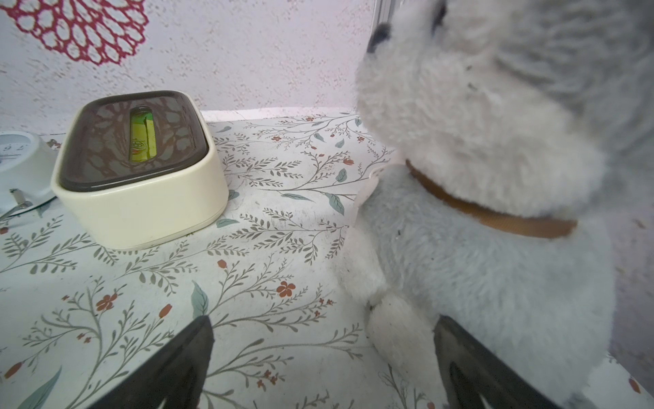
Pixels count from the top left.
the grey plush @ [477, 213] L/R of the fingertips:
right
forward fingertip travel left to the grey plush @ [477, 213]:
0.02m
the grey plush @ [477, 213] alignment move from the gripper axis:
right: 0.06m, then up: 0.04m
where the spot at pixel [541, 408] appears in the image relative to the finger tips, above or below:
below
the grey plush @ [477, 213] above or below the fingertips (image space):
above
